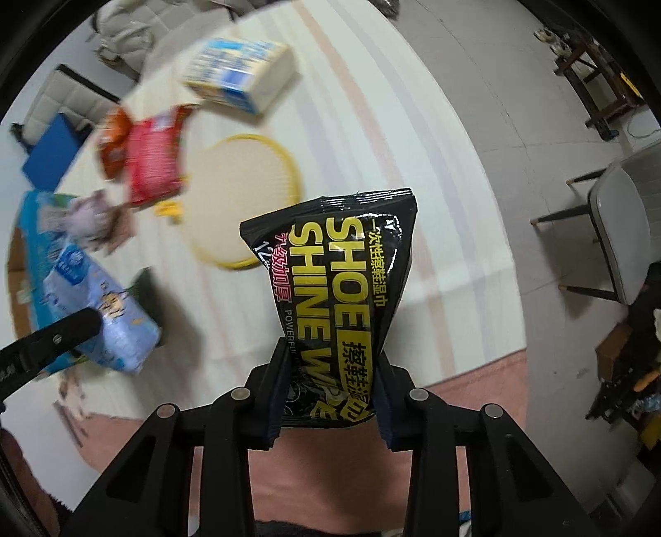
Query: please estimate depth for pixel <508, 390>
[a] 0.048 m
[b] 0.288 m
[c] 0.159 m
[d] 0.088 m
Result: [c] 0.159 m
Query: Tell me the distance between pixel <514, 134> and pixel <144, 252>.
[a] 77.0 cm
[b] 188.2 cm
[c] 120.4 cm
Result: [c] 120.4 cm
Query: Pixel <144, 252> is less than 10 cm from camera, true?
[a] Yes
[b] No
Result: [b] No
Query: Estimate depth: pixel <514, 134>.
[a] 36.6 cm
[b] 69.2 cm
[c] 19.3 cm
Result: [b] 69.2 cm
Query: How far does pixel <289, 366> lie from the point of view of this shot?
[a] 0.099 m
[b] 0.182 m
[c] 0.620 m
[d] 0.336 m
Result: [a] 0.099 m
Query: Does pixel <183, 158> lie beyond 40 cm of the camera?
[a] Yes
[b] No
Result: [b] No
